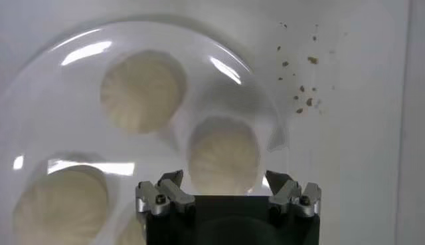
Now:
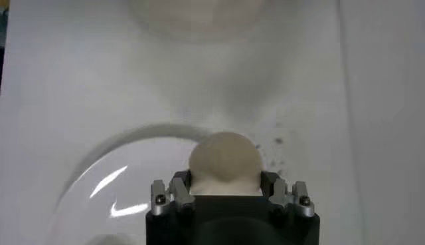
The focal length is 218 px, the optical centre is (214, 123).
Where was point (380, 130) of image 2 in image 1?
out of view
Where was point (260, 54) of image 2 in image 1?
out of view
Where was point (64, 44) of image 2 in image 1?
out of view
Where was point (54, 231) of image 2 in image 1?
[5, 135]
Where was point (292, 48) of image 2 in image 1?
out of view
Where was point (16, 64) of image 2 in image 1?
out of view
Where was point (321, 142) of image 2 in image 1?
[404, 57]
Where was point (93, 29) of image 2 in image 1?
out of view
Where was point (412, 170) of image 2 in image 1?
out of view
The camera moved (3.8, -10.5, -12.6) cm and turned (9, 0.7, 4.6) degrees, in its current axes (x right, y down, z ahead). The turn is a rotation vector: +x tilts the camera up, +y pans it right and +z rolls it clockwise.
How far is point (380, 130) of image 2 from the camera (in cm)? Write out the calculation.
In image 1: out of view, so can't triangulate
Depth by eye ≈ 47.2 cm
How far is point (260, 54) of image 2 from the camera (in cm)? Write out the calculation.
In image 1: out of view, so can't triangulate
Depth by eye ≈ 45.1 cm
